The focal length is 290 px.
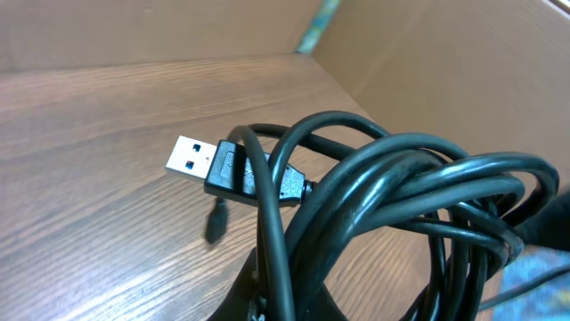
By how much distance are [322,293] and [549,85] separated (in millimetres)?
754

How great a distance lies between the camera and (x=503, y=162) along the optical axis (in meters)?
0.092

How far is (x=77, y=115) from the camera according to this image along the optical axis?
44.1cm

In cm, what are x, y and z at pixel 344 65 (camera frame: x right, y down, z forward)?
(17.7, -28.9, 87.6)

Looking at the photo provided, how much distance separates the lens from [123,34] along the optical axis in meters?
0.507

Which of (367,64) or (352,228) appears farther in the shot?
(367,64)

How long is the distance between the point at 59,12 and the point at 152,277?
0.406 m

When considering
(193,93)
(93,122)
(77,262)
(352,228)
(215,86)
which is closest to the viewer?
(352,228)

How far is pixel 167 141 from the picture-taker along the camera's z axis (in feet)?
1.592

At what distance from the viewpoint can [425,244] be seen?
61.3cm

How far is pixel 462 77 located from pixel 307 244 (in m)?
0.756

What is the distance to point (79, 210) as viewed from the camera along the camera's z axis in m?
0.362

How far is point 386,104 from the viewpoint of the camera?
820 millimetres

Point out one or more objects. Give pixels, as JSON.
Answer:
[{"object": "USB plug", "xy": [191, 159]}]

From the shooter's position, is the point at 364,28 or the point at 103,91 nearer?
the point at 103,91

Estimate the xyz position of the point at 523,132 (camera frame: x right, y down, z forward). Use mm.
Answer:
(521, -62, 628)

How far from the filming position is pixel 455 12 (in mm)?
648

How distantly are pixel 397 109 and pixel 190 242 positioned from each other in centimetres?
65.0
